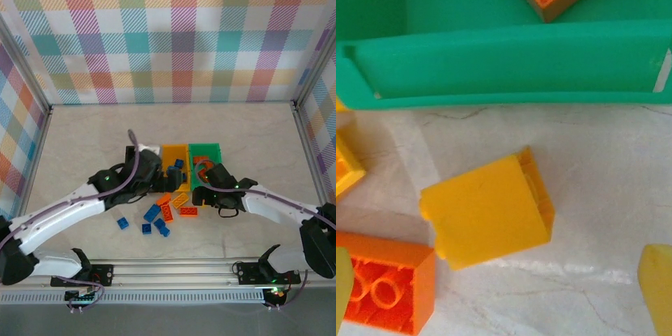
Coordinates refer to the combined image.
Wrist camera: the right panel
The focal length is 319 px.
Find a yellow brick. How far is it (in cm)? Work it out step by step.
Pixel: (487, 210)
Edges: (471, 170), (505, 255)
Apparent span = √((505 − 471)² + (255 − 170)²) = 92 px
Real span ≈ 3.1 cm
Depth = focal length × real span / apparent span = 319 × 3.1 / 92 = 10.7 cm
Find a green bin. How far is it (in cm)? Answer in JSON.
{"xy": [516, 61], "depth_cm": 8.9}
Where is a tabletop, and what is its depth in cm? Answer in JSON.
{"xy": [623, 190], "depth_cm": 12.6}
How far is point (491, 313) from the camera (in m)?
0.145
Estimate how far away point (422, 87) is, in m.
0.101
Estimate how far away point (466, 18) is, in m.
0.131
